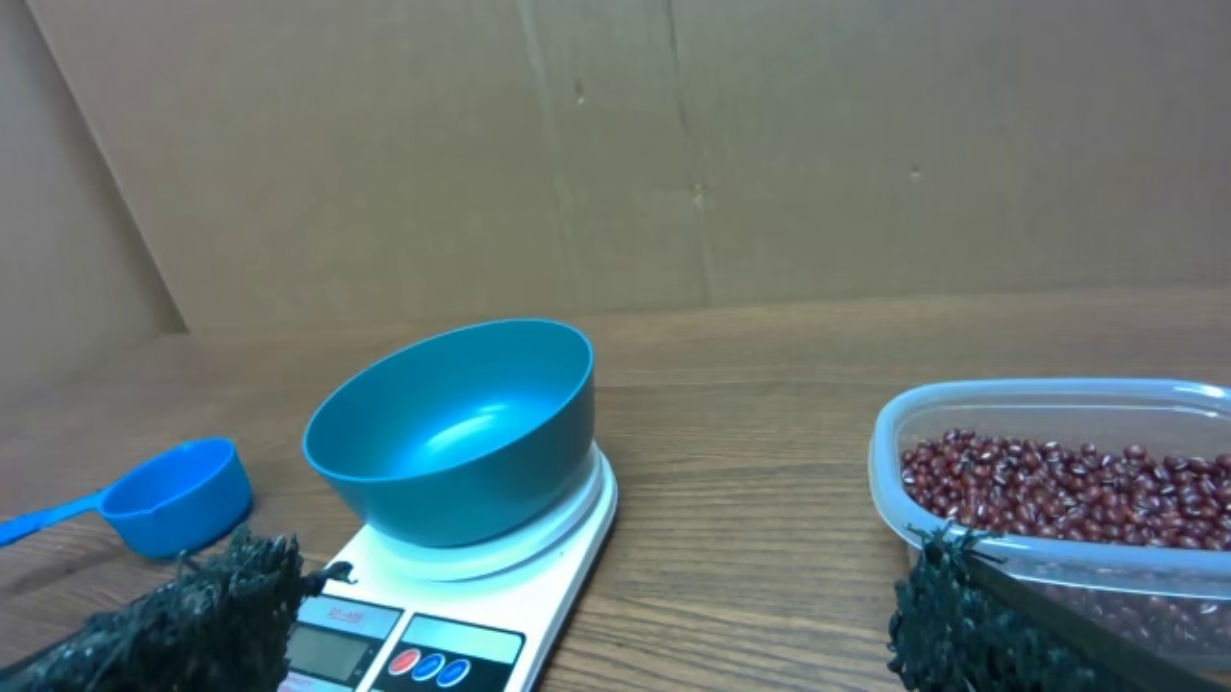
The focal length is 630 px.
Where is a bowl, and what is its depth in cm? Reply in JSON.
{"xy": [447, 441], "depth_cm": 41.9}
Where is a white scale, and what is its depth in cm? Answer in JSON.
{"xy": [447, 617], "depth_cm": 30.9}
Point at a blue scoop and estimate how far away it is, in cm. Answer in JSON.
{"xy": [177, 502], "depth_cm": 41.4}
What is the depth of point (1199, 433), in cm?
27.2
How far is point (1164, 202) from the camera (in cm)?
48.3
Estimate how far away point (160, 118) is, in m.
0.772
